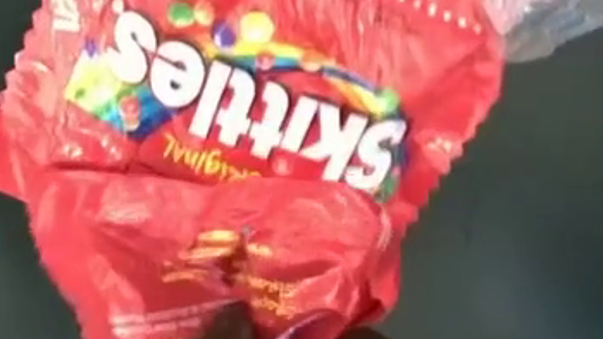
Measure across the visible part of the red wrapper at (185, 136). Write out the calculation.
Actual span ≈ 7.3 cm
Endpoints: (18, 56), (399, 240)
Span in the image = √((399 - 18)² + (240 - 56)²) = 423 px
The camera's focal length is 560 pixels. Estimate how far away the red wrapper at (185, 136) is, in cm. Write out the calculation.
Depth = focal length · actual span / span in the image = 560 · 7.3 / 423 = 9.7 cm
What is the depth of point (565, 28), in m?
0.11
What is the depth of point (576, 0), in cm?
10.1
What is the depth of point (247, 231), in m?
0.10
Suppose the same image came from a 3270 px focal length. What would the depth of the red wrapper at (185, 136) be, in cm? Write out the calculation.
Depth = focal length · actual span / span in the image = 3270 · 7.3 / 423 = 56.4 cm
